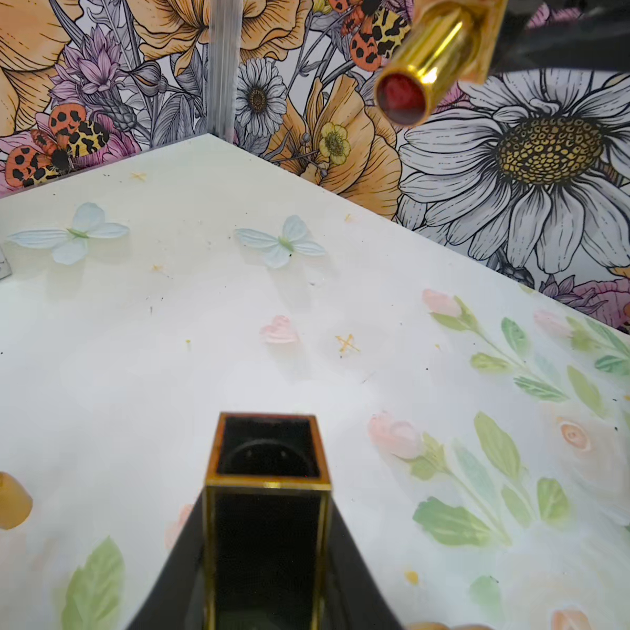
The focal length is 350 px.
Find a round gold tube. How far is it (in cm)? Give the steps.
Location: (426, 66)
Edges: (401, 46), (455, 82)
Apparent size = √((455 - 401)² + (82 - 46)²) = 65 px
True size ≈ 1.5 cm
Depth = focal length × true size / apparent size = 350 × 1.5 / 65 = 8.1 cm
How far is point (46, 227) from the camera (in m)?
0.405
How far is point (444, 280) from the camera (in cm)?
44.4
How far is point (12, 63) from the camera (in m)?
0.411
